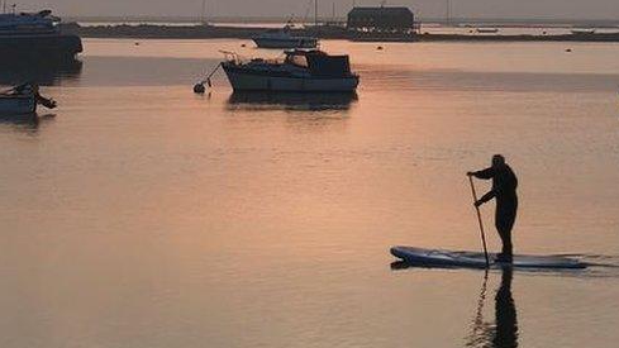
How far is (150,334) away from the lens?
2327 centimetres

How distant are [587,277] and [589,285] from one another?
86 cm

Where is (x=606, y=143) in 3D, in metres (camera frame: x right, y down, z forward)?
(11.11, -1.13, 65.17)

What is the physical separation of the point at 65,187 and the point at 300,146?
1846 centimetres

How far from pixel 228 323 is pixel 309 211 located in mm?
15781

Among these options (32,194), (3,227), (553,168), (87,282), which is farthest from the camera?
(553,168)

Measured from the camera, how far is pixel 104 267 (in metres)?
29.9

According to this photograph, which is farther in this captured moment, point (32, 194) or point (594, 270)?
point (32, 194)

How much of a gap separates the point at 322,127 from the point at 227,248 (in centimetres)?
4233

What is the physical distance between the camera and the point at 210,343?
22694mm

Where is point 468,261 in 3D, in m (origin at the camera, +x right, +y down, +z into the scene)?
(2.73, 1.50, 29.68)

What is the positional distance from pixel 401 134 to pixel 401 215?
101 feet

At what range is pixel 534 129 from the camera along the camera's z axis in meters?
73.9

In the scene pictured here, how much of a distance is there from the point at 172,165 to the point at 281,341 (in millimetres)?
31511

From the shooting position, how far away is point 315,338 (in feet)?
75.6

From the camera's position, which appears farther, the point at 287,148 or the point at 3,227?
the point at 287,148

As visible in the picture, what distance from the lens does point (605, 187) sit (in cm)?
4676

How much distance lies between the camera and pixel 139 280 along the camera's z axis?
1117 inches

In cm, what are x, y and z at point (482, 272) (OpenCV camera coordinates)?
(291, 166, 2907)

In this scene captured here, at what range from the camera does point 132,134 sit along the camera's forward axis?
226 ft

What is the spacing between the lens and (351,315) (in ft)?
81.6

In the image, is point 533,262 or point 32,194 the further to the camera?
point 32,194

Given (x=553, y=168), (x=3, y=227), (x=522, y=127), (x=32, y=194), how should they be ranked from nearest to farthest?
(x=3, y=227)
(x=32, y=194)
(x=553, y=168)
(x=522, y=127)
